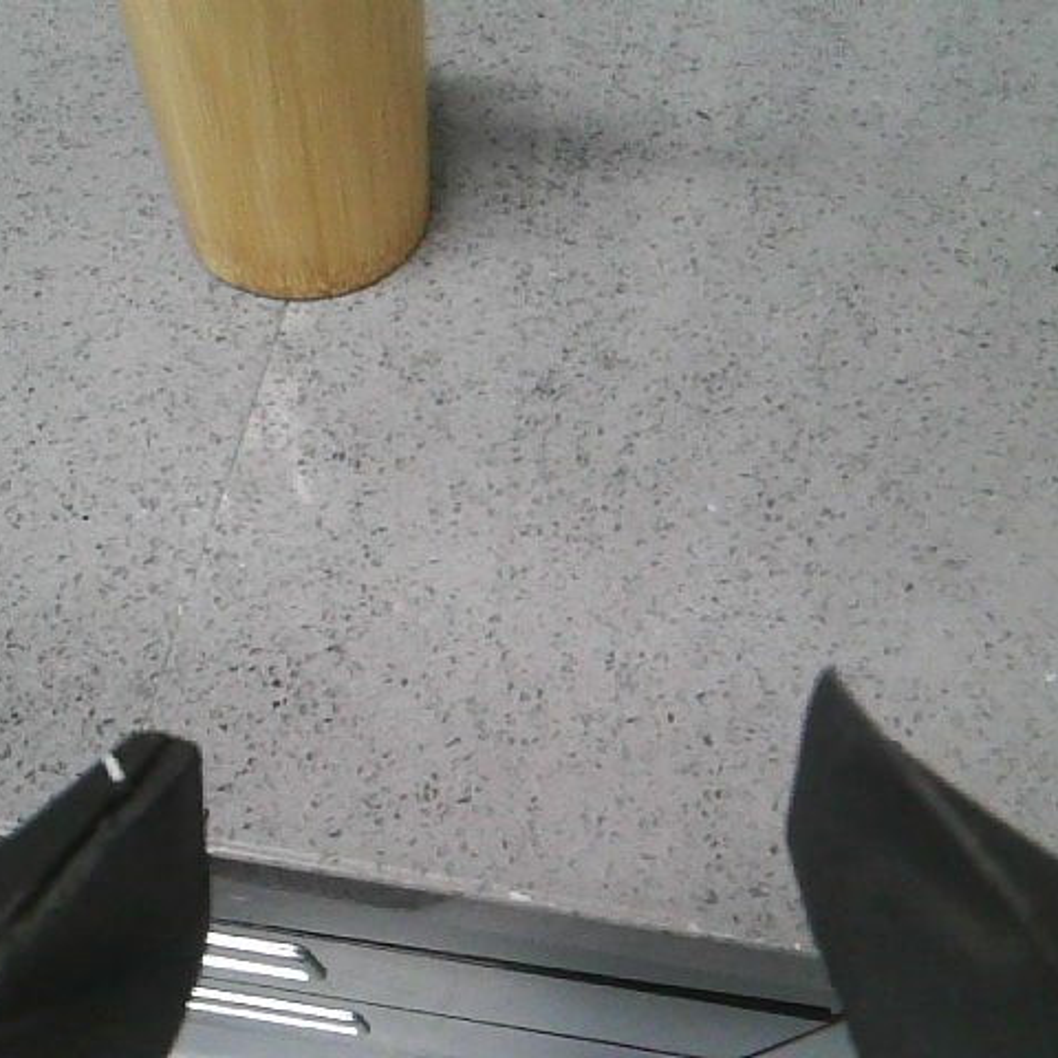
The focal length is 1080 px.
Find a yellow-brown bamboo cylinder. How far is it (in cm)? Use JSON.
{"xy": [285, 100], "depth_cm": 27.7}
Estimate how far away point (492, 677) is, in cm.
27.3
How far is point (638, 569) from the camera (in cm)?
28.9
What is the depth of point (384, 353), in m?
0.328
